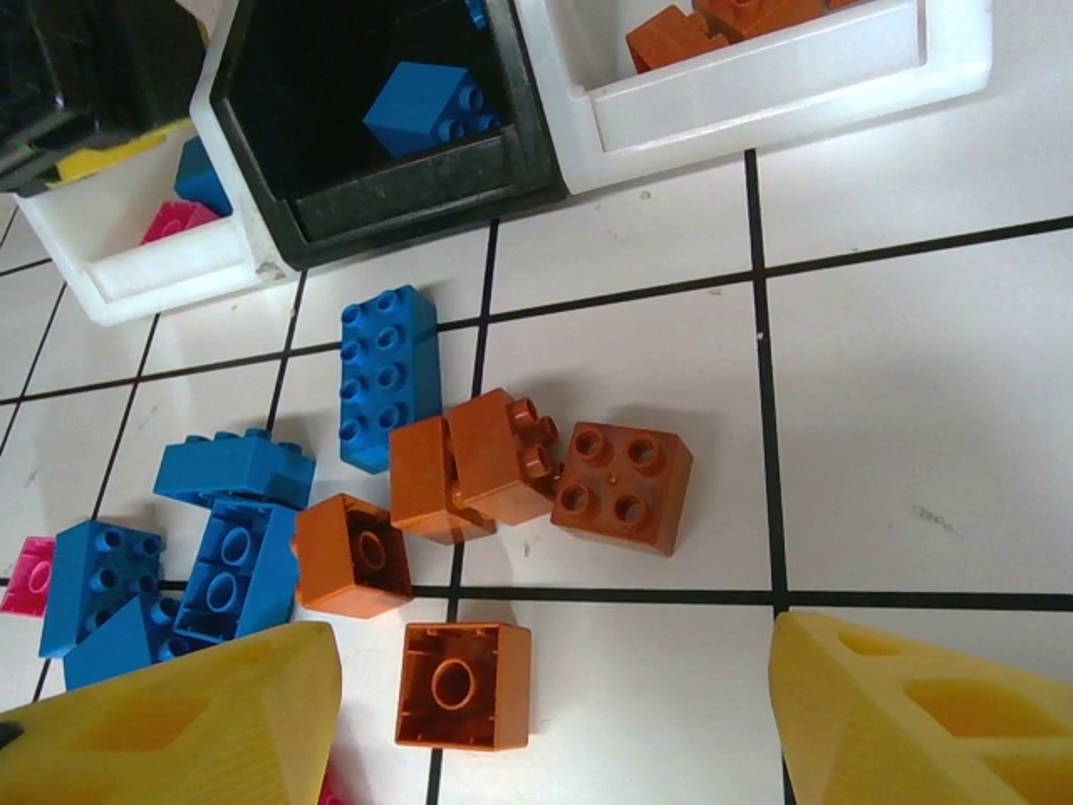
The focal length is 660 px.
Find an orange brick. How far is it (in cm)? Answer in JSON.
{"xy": [624, 482], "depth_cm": 18.4}
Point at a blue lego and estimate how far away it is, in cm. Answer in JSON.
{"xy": [389, 353], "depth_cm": 23.7}
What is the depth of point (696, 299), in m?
0.216
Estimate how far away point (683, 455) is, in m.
0.189
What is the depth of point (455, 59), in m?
0.311
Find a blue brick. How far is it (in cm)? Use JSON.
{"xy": [203, 470], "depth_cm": 23.9}
